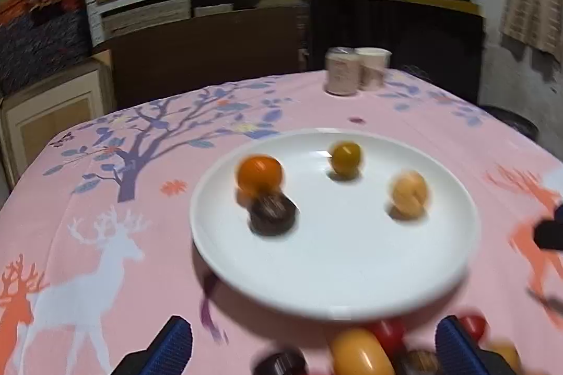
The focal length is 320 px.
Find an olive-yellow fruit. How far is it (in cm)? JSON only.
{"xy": [345, 157], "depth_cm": 32.9}
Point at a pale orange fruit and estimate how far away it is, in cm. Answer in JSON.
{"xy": [409, 194], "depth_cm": 29.0}
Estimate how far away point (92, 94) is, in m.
1.023
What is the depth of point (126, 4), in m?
0.917
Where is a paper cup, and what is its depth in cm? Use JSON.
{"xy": [373, 68], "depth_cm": 57.7}
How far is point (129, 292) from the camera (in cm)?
23.9
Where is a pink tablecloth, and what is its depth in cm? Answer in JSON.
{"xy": [109, 255], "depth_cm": 27.0}
